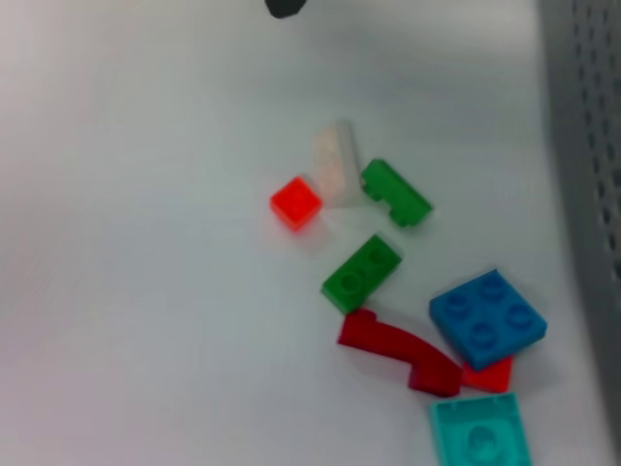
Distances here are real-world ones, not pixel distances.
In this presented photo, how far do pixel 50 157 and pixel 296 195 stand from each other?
0.347ft

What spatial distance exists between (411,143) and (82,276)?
5.93 inches

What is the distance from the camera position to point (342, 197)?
0.251 metres

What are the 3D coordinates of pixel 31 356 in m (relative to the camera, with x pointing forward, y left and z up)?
(0.223, 0.107, -0.045)

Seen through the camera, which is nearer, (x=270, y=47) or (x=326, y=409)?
(x=326, y=409)

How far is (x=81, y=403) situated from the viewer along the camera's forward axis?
218mm

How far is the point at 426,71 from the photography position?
0.279 m

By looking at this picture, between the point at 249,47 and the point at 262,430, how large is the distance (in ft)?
0.562

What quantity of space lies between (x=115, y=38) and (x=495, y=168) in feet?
0.601

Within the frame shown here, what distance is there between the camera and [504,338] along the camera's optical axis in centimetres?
22.1

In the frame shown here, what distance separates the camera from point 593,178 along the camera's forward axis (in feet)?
0.736

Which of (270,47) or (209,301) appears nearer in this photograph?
(209,301)

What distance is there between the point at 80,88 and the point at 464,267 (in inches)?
7.30

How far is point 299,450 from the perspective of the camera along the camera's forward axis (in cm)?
21.8

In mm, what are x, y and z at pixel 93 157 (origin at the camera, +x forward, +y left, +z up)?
(253, 95, 34)

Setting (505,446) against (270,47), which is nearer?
(505,446)

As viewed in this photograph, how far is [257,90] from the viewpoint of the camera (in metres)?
0.269

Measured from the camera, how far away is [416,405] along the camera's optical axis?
0.227 m

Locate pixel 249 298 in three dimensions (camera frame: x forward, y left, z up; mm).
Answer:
(237, 27, -25)

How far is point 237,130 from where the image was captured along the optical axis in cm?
26.2

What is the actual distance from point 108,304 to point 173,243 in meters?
0.035
